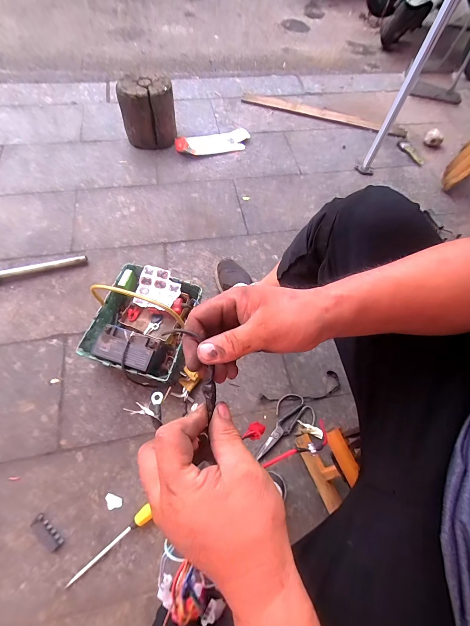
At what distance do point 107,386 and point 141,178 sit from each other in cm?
82.8

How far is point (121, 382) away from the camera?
75.2 centimetres

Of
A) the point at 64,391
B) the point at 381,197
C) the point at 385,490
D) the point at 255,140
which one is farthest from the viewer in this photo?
the point at 255,140

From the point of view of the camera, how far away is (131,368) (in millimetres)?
665

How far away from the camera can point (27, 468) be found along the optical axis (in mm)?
654

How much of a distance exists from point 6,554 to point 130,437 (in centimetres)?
31.2

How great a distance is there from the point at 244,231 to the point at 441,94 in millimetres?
1790

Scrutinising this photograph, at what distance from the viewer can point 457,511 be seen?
27.6 centimetres

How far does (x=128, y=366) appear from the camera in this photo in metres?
0.67

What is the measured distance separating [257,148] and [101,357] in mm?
1122

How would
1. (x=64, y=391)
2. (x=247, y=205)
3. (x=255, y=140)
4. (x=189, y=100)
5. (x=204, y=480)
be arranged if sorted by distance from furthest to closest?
1. (x=189, y=100)
2. (x=255, y=140)
3. (x=247, y=205)
4. (x=64, y=391)
5. (x=204, y=480)

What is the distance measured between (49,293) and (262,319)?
0.86 m

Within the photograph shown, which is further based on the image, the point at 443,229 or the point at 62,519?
the point at 443,229

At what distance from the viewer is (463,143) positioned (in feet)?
4.80

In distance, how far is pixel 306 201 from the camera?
1125 mm

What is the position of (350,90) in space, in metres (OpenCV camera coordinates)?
(0.682, -1.315, 1.649)

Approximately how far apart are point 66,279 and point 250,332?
0.86 meters

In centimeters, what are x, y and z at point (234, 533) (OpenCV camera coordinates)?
(0.0, 14.4, 18.2)

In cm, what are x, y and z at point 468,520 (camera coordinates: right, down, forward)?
(22.4, 19.9, 26.8)

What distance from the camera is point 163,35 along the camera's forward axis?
1.81 metres

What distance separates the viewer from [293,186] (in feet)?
3.89

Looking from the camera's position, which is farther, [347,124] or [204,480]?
[347,124]
